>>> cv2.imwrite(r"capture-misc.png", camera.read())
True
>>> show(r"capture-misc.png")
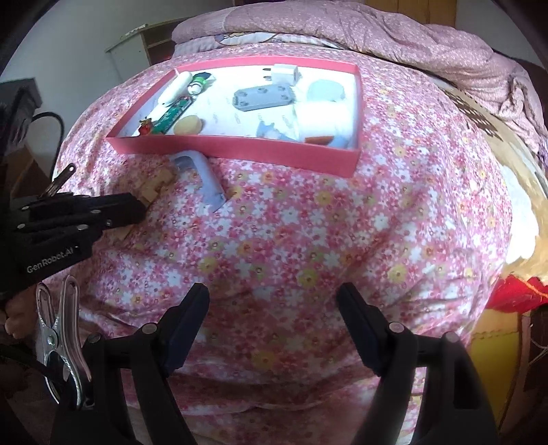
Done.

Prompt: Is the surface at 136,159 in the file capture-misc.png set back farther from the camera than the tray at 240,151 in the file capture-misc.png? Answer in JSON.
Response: {"result": true}

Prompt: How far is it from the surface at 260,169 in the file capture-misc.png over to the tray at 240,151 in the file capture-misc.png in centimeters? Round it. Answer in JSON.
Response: {"result_cm": 2}

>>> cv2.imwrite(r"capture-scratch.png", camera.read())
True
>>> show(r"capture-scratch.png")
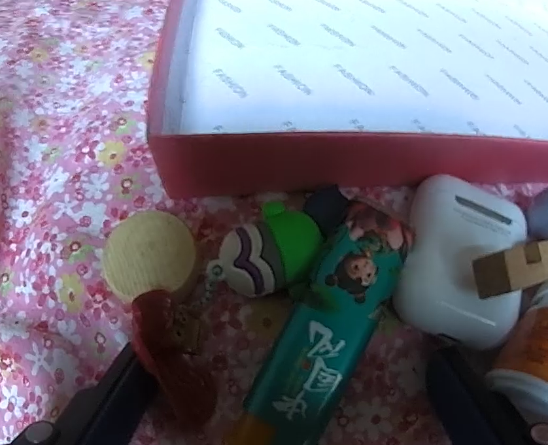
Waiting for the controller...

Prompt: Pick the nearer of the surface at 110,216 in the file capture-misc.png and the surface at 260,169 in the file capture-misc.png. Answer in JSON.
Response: {"result": "surface at 110,216 in the file capture-misc.png"}

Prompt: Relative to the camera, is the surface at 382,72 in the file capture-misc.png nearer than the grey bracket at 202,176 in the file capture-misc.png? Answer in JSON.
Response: {"result": false}

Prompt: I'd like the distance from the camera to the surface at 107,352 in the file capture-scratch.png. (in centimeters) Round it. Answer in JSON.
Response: {"result_cm": 11}

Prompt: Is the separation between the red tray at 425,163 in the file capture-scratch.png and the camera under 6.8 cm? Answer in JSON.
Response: {"result": false}

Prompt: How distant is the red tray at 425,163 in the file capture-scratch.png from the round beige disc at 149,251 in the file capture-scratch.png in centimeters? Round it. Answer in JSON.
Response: {"result_cm": 9}

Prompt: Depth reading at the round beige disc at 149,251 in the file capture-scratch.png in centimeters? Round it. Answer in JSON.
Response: {"result_cm": 12}

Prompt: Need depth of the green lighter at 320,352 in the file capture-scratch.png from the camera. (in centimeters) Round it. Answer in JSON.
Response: {"result_cm": 10}

